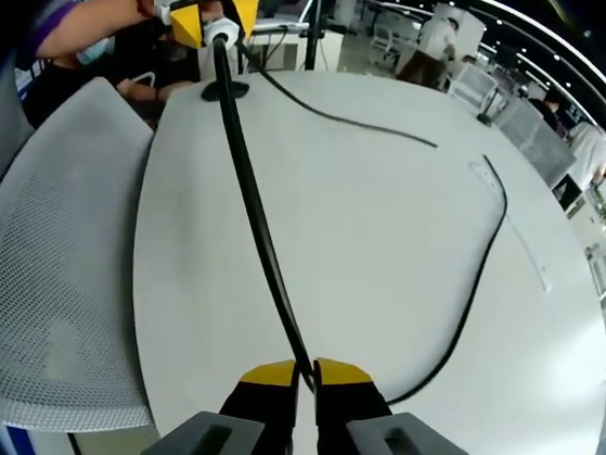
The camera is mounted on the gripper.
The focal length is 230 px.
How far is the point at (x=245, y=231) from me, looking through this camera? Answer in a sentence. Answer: Its depth is about 22.4 cm.
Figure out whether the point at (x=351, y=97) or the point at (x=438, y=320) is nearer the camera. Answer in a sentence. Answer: The point at (x=438, y=320) sits closer.
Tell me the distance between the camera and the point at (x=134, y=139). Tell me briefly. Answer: Roughly 28.4 cm from the viewpoint.
